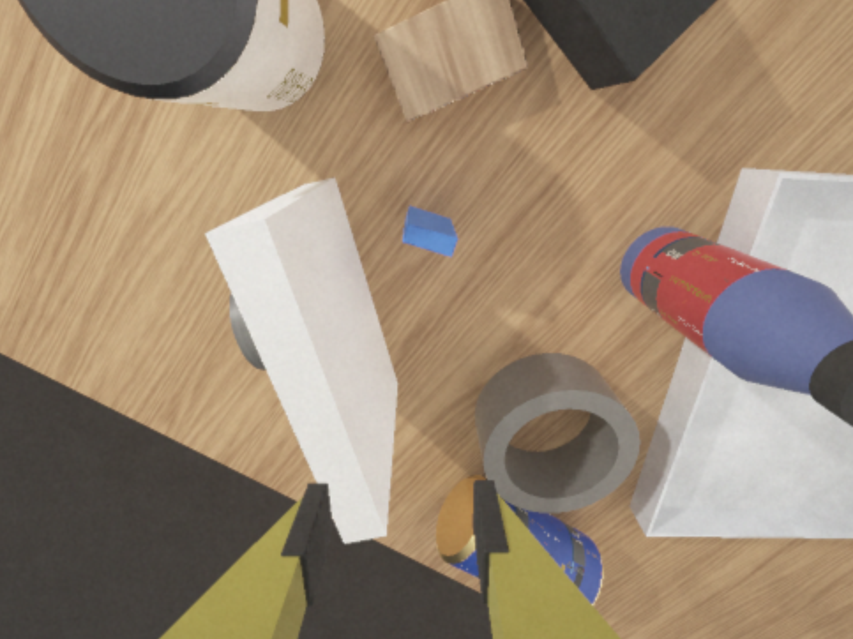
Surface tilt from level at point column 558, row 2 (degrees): 90
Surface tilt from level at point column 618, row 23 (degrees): 0
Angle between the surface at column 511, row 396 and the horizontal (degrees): 90
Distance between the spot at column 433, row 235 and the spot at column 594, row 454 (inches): 8
